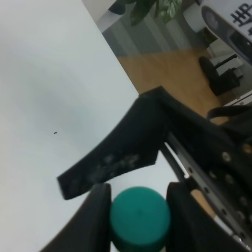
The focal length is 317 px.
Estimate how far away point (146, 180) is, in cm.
61.3
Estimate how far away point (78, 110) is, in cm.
55.6
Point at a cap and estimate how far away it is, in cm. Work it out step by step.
Position in the image: (141, 217)
Endpoints: (110, 219), (170, 219)
Span in the image = 170 − 110 = 60 px
Physical span ≈ 2.0 cm
Distance = focal length × physical span / span in the image = 317 × 2.0 / 60 = 10.6 cm
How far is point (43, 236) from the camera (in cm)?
39.1
